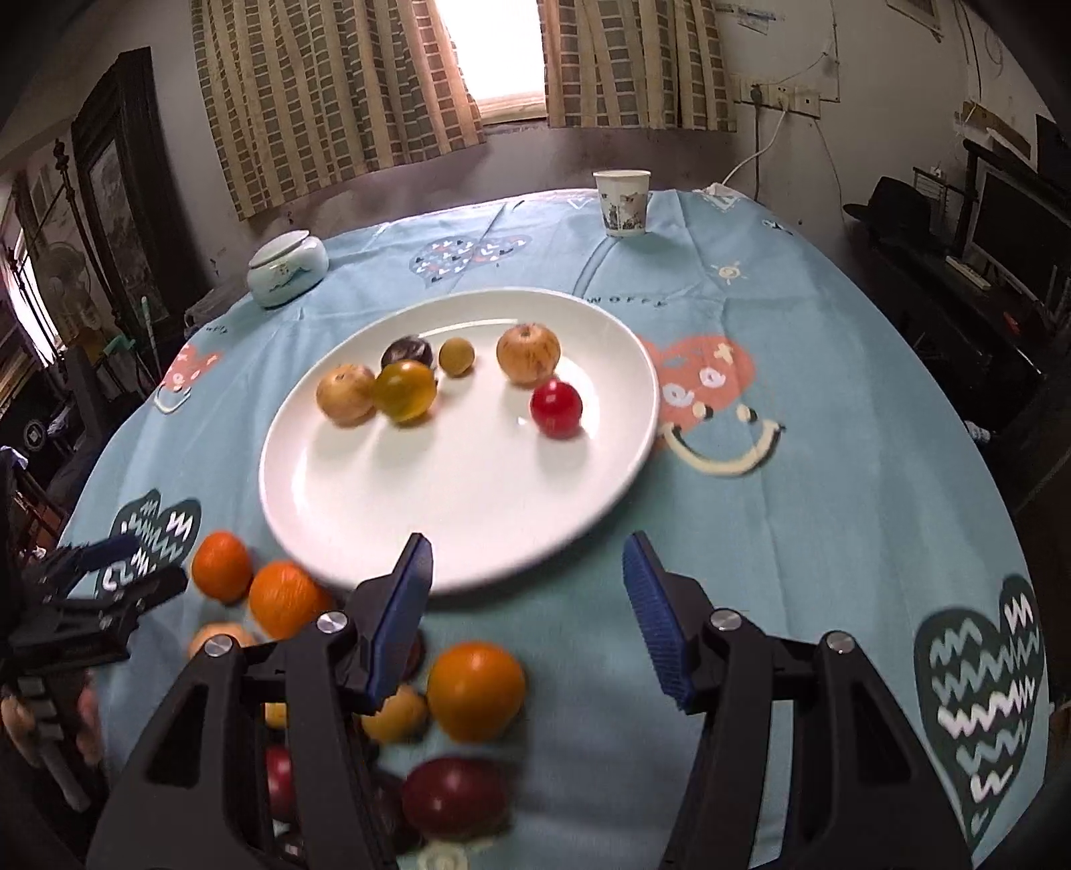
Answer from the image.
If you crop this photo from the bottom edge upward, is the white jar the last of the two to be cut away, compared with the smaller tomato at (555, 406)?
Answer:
Yes
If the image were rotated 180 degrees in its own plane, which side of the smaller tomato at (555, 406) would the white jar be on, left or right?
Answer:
Right
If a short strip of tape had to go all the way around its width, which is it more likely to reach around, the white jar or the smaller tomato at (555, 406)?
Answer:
The smaller tomato
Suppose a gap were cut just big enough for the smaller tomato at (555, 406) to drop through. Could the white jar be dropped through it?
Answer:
No
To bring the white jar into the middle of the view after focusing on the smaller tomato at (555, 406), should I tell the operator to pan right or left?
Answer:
Left
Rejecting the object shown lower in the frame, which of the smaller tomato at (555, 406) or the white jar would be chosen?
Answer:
The white jar
